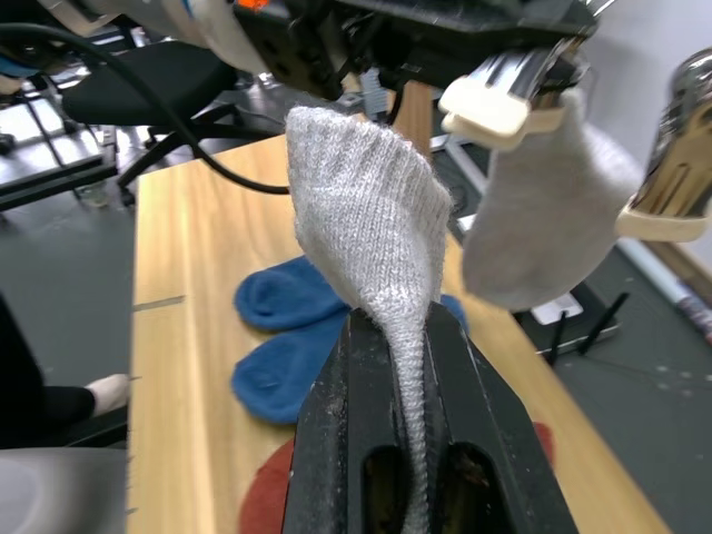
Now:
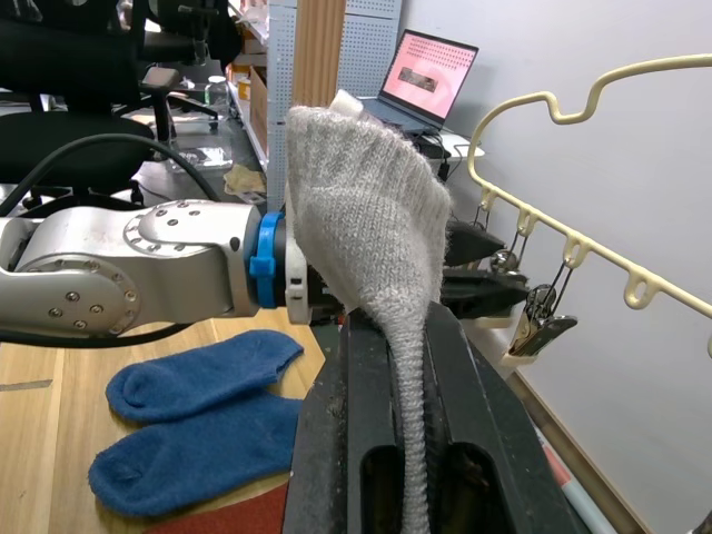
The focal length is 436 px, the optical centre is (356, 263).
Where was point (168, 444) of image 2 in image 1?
[302, 350]
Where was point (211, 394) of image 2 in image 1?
[338, 296]
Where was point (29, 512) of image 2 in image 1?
[188, 418]
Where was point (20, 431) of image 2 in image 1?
[166, 345]
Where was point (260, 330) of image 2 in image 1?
hidden
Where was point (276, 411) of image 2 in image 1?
hidden
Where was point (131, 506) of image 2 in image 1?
[276, 414]
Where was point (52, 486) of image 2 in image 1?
[203, 395]
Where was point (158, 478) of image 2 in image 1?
[298, 385]
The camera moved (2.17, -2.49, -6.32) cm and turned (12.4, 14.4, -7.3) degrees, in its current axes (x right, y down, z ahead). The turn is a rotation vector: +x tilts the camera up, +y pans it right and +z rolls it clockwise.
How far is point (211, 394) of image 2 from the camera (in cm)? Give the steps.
In image 1: (338, 296)
Lens distortion: small
With the camera's turn undone = (338, 296) rotated by (-12.4, -14.4, 7.3) degrees = (210, 388)
Disparity in y = 388 − 394 = -6 px, too small to triangulate
Depth ≈ 40.5 cm
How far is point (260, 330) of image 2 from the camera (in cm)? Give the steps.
In image 1: hidden, so can't triangulate
Depth ≈ 48.7 cm
